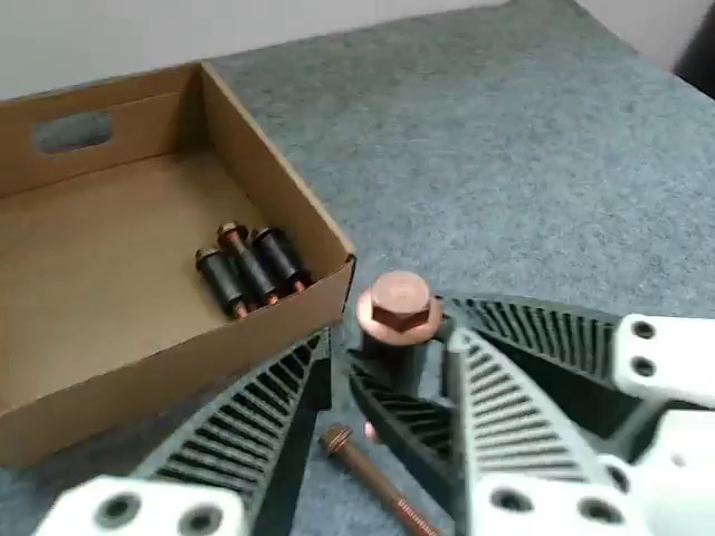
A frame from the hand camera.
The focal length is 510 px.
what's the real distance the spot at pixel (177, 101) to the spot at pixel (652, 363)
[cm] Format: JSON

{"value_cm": 31.9}

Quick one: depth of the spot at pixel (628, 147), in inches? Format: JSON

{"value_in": 16.6}

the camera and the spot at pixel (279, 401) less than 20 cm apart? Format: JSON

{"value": true}

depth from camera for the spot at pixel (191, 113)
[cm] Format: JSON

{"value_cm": 34.7}

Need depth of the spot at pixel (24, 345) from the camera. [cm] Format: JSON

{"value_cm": 25.8}

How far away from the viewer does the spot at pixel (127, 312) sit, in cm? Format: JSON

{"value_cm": 27.8}

